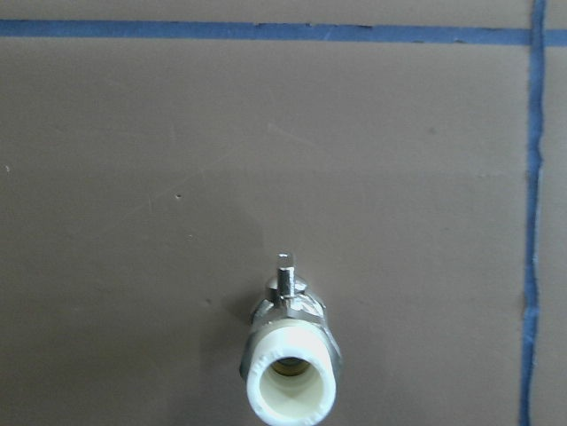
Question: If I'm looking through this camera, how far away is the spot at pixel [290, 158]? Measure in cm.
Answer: Roughly 24.4 cm

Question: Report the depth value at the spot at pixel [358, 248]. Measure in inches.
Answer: Roughly 9.7 in

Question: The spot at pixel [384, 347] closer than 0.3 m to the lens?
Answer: Yes

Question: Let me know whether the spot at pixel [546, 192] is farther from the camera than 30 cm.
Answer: No

